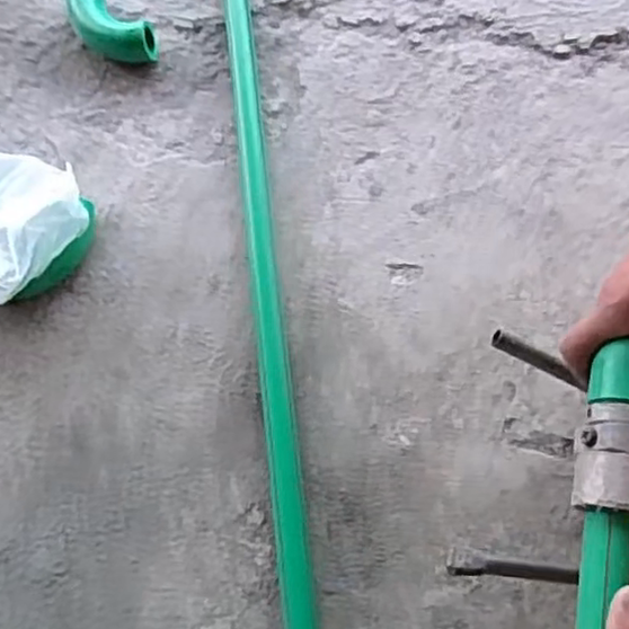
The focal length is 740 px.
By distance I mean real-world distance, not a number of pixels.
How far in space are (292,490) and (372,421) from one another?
8.7cm

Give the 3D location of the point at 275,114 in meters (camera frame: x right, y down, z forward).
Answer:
(-0.033, -0.186, 0.722)

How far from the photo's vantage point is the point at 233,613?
564 millimetres

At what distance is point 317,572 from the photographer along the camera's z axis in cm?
56.6

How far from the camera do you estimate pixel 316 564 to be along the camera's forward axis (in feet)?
1.867

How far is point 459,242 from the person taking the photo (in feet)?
2.131

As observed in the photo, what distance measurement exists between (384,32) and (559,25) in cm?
16.7

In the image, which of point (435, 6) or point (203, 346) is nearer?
point (203, 346)

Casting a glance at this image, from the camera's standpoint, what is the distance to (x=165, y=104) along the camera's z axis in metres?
0.741

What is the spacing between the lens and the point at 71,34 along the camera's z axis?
77.3cm

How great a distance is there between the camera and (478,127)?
0.684m

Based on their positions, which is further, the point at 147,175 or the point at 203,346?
the point at 147,175

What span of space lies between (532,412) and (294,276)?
0.237 metres

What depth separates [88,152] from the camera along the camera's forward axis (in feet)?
2.393

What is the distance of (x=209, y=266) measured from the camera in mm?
669

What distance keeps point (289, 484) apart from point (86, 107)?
416 millimetres

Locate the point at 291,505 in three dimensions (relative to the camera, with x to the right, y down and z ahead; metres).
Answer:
(-0.017, 0.156, 0.587)

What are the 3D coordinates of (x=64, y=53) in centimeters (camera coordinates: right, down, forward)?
(-24.0, -25.1, 77.2)

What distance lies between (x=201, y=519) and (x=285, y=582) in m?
0.086

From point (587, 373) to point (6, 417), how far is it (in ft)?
1.587
